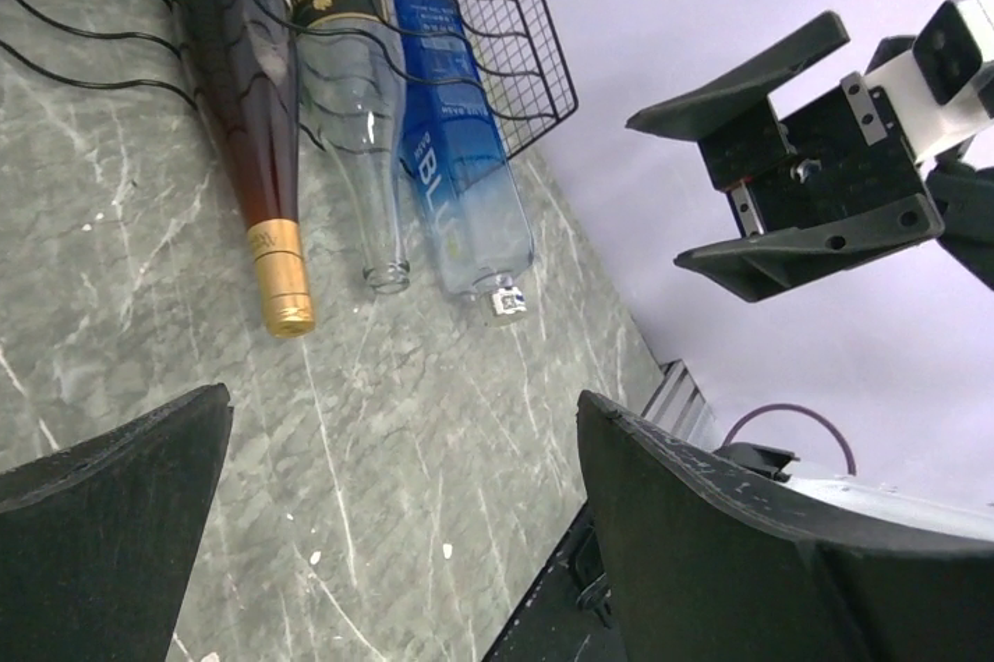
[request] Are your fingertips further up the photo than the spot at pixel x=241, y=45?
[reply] no
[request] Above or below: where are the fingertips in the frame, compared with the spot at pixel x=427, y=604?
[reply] above
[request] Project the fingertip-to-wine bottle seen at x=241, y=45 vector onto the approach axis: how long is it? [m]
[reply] about 0.27 meters
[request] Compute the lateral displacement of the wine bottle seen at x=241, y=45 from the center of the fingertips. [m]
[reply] 0.11 meters to the left
